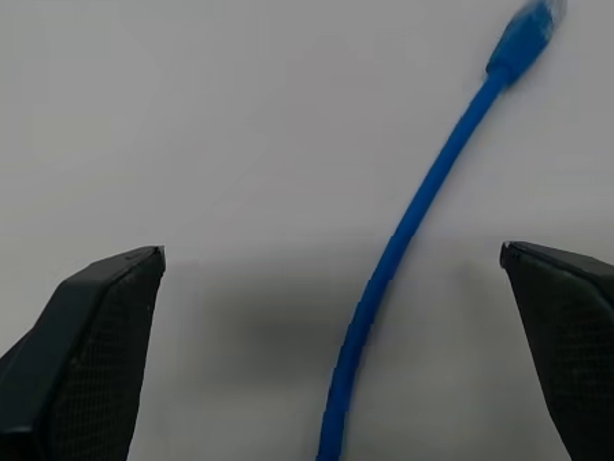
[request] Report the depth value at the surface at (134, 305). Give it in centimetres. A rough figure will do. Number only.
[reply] 8
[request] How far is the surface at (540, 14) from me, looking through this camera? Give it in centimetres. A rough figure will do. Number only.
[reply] 16
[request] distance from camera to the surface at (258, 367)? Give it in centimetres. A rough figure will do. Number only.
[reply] 11
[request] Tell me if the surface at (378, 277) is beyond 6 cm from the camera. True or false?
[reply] True.
